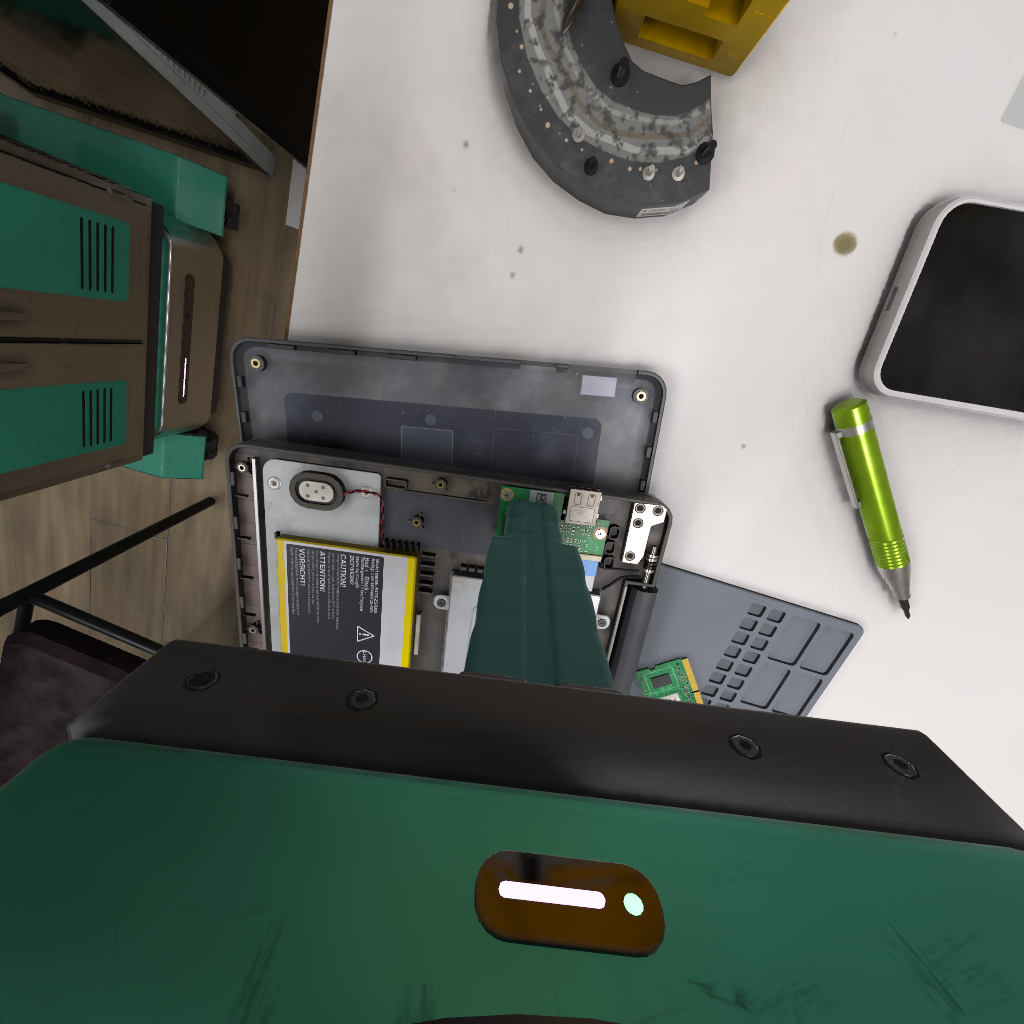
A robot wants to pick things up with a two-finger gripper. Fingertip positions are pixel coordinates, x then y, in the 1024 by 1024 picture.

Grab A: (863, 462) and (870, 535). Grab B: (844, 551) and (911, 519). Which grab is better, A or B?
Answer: B

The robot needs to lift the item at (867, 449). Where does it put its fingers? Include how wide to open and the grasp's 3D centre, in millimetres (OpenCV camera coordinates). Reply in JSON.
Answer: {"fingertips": [[831, 533], [909, 500]], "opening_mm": 37, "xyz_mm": [175, 3, 223]}

